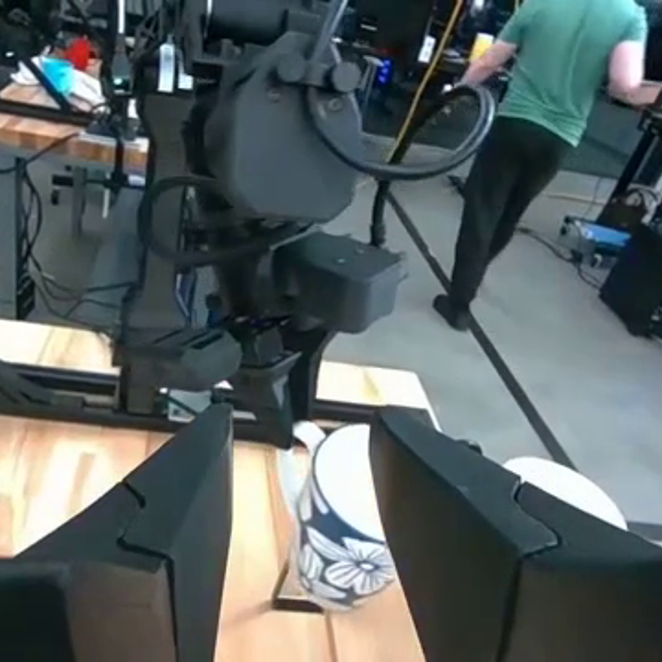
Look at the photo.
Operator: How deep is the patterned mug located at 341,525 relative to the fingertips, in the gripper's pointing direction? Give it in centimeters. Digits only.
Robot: 17.8
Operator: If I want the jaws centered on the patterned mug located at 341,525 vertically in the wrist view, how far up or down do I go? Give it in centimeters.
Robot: down 16.2
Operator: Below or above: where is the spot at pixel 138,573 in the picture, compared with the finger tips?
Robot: below
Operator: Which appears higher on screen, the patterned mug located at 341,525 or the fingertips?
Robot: the fingertips
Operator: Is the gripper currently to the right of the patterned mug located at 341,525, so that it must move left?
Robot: no
